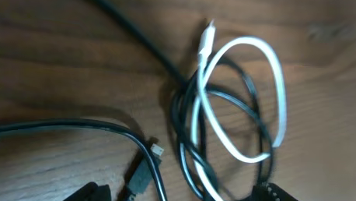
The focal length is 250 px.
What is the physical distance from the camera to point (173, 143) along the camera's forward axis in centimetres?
15.2

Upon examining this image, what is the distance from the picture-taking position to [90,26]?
12.4 centimetres

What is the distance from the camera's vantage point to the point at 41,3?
11.3cm

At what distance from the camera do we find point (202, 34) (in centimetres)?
15.8

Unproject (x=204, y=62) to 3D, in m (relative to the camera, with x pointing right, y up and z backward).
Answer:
(0.016, 0.023, -0.152)

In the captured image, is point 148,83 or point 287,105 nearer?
point 148,83

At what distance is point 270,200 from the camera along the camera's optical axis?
8.3 centimetres

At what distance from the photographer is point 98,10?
0.412 feet

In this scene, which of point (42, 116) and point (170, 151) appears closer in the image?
point (42, 116)

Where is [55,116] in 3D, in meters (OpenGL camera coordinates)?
(-0.057, -0.007, -0.117)

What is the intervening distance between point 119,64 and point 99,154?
0.047 metres

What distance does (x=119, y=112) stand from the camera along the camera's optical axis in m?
0.134

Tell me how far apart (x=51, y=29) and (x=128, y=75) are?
41 mm

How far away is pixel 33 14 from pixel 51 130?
0.052m

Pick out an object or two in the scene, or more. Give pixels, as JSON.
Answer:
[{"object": "white cable", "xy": [282, 104]}]

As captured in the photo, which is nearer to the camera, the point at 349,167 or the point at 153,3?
the point at 153,3

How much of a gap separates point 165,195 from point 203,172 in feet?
0.086

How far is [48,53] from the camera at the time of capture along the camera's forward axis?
11.5 centimetres
